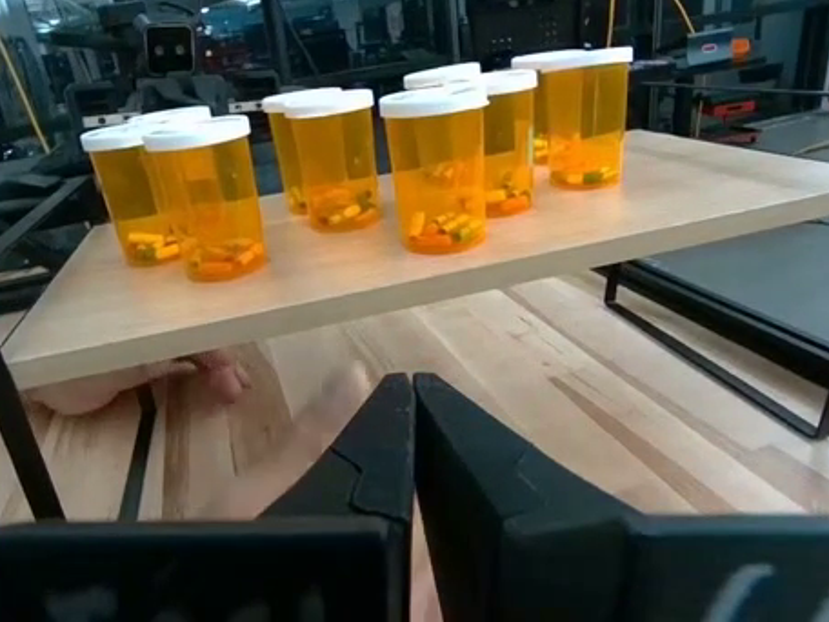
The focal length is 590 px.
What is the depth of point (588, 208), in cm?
29.2
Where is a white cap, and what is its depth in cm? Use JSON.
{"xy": [211, 131], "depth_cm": 23.7}
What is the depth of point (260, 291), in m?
0.247
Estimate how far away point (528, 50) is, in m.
2.391
